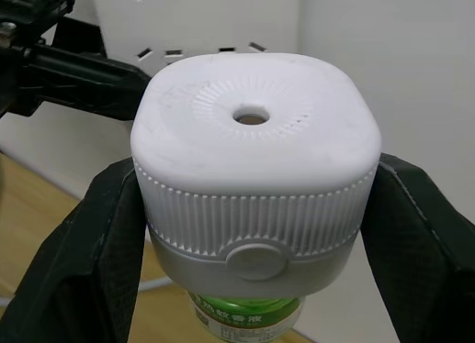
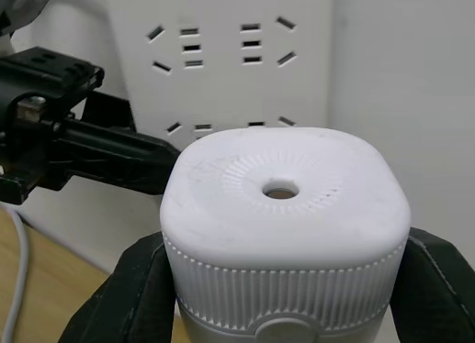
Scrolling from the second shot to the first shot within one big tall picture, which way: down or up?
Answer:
down
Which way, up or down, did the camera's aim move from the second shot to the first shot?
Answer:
down
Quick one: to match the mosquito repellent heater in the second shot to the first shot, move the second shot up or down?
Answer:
up
